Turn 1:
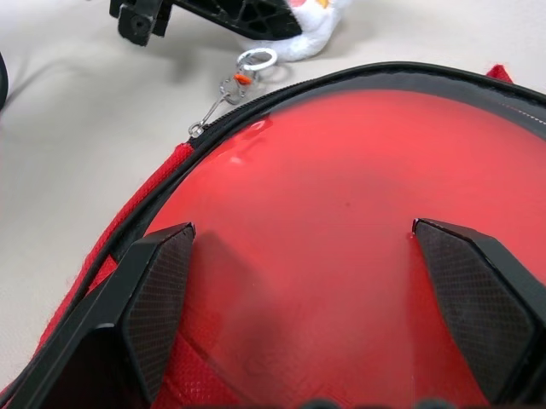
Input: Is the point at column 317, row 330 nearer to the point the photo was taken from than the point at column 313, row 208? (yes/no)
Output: yes
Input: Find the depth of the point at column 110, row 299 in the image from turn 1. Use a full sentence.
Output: Seen from the camera, the point at column 110, row 299 in the image from turn 1 lies at a depth of 6.2 centimetres.
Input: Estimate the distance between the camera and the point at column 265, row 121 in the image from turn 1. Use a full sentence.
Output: Looking through the camera, the point at column 265, row 121 in the image from turn 1 is about 13.9 centimetres away.
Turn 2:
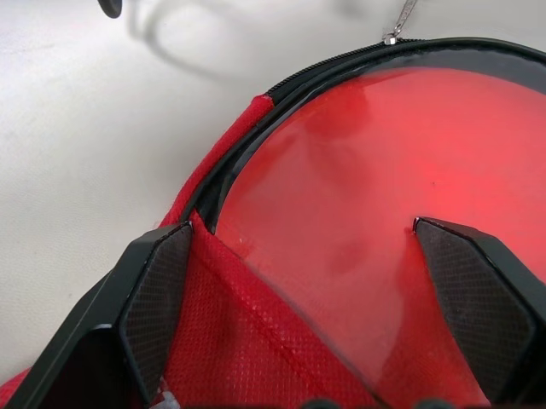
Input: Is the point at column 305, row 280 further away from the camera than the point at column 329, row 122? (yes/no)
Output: no
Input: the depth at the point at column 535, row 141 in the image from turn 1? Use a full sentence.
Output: The camera is separated from the point at column 535, row 141 in the image from turn 1 by 12.5 centimetres.
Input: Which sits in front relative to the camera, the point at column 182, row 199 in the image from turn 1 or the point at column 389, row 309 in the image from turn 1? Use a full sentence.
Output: From the camera's viewpoint, the closer of the point at column 182, row 199 in the image from turn 1 and the point at column 389, row 309 in the image from turn 1 is the point at column 389, row 309 in the image from turn 1.
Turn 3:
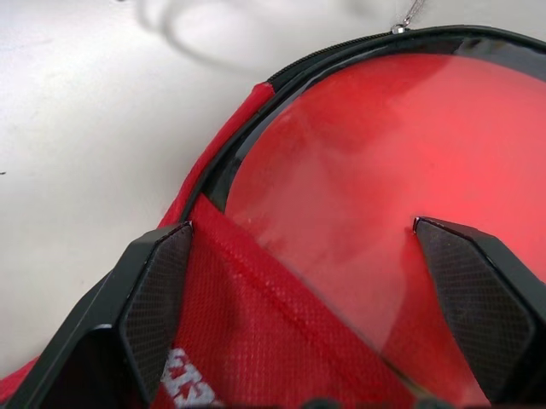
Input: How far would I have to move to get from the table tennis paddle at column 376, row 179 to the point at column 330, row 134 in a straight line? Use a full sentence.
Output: The 3D distance between the table tennis paddle at column 376, row 179 and the point at column 330, row 134 comes to 2.2 centimetres.
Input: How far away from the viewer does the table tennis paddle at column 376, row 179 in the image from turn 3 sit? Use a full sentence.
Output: The camera is separated from the table tennis paddle at column 376, row 179 in the image from turn 3 by 11.2 centimetres.
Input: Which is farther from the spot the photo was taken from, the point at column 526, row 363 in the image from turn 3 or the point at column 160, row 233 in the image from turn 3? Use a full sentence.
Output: Comparing the point at column 526, row 363 in the image from turn 3 with the point at column 160, row 233 in the image from turn 3, the object at greater depth is the point at column 160, row 233 in the image from turn 3.
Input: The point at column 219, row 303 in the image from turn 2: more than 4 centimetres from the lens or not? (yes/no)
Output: yes
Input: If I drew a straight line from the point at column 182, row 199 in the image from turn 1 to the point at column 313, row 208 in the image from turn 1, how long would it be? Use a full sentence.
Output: The direct distance between the point at column 182, row 199 in the image from turn 1 and the point at column 313, row 208 in the image from turn 1 works out to 4.6 centimetres.
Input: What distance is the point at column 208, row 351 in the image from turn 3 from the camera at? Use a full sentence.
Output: The point at column 208, row 351 in the image from turn 3 has a depth from the camera of 8.5 centimetres.
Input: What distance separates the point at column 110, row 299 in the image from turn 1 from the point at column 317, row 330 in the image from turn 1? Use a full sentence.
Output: Going straight from the point at column 110, row 299 in the image from turn 1 to the point at column 317, row 330 in the image from turn 1 covers 5.3 centimetres.
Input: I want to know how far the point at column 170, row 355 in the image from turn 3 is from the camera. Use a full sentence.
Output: The range from the camera to the point at column 170, row 355 in the image from turn 3 is 8.4 centimetres.
